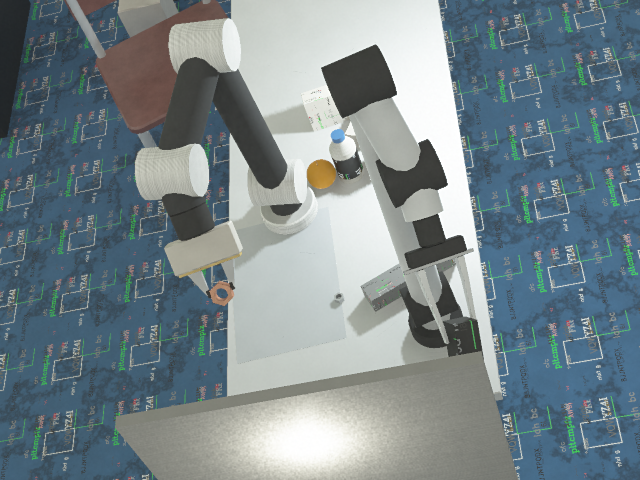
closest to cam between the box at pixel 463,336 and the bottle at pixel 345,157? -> box
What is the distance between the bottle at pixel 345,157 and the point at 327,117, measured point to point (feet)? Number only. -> 0.7
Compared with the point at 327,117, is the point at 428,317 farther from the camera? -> No
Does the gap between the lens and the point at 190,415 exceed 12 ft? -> No
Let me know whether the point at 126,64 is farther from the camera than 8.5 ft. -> Yes
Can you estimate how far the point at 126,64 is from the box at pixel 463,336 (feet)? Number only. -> 7.1
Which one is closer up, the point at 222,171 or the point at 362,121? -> point at 362,121
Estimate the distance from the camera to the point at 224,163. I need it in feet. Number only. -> 12.9
